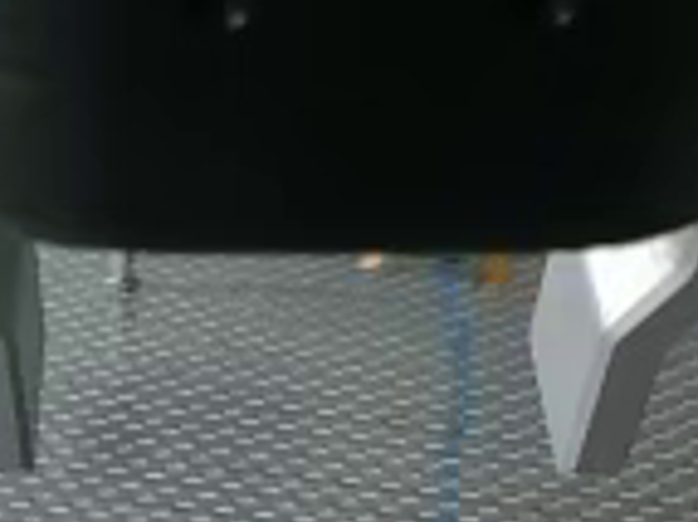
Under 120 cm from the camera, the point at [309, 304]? yes
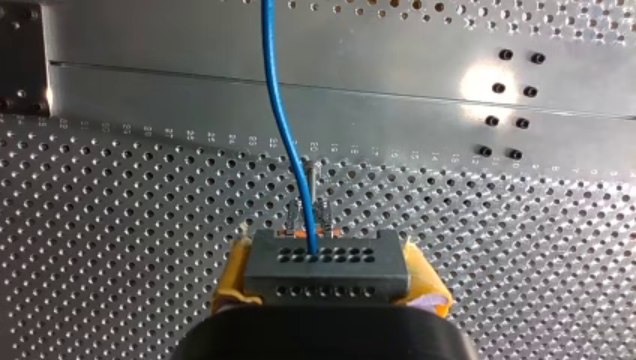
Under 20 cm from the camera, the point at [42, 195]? no
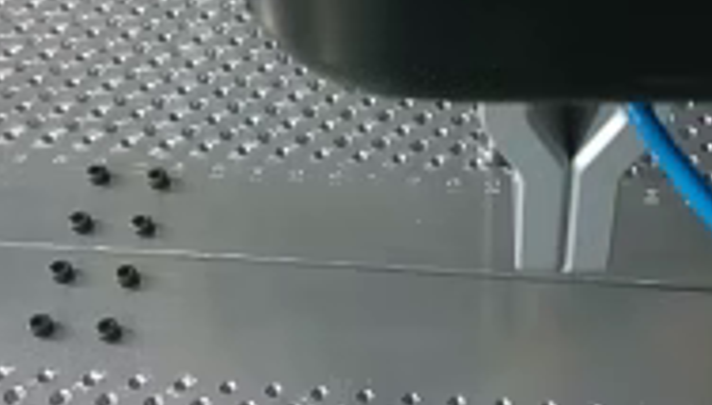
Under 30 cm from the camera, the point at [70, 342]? no
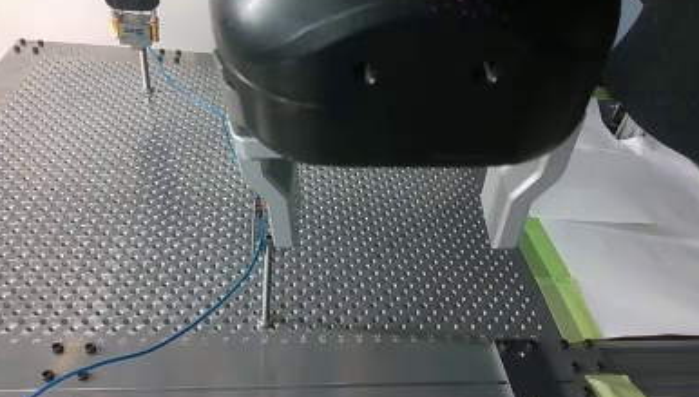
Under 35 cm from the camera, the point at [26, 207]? no
